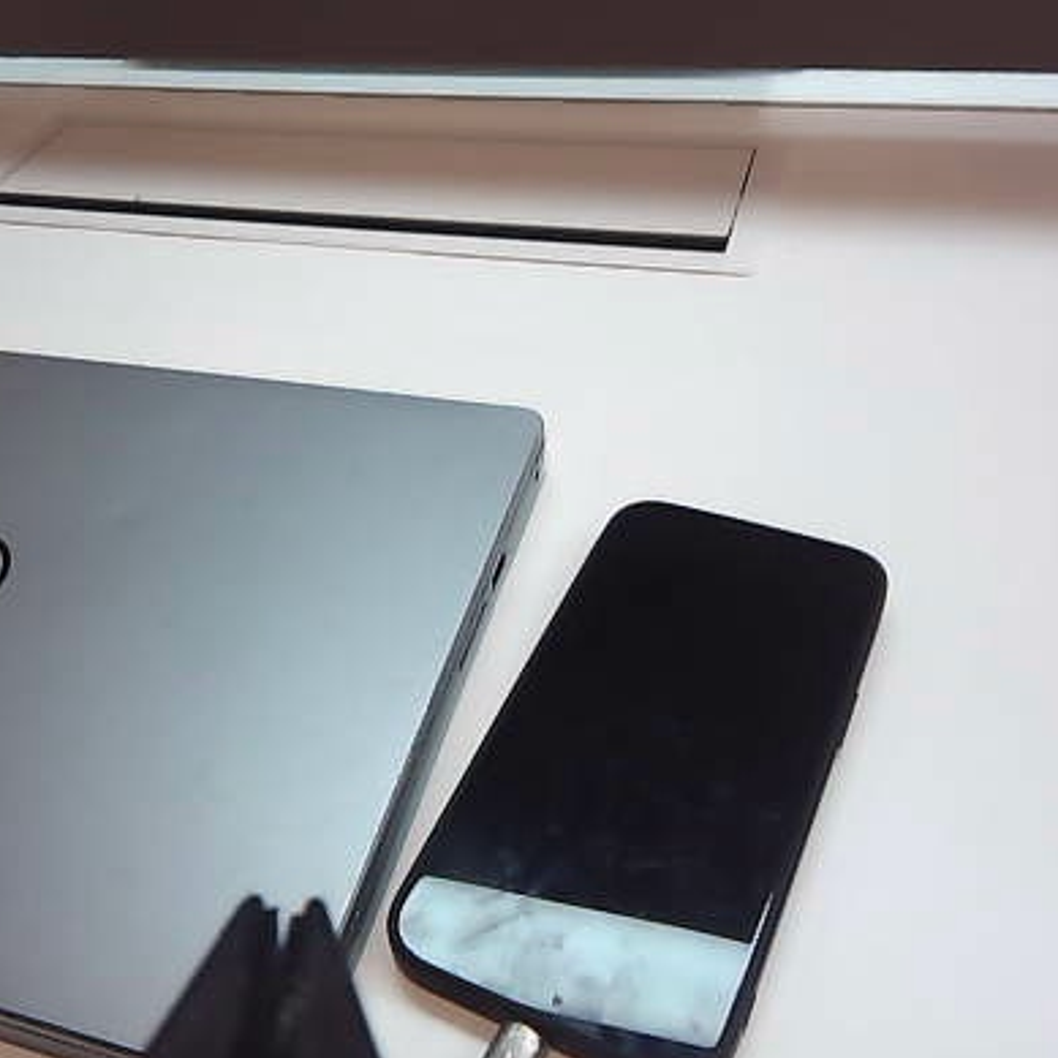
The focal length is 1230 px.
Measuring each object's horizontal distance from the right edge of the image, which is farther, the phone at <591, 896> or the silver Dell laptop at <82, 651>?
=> the silver Dell laptop
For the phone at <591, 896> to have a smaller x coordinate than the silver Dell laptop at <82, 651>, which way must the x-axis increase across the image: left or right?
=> left
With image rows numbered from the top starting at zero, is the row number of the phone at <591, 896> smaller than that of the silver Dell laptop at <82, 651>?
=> no
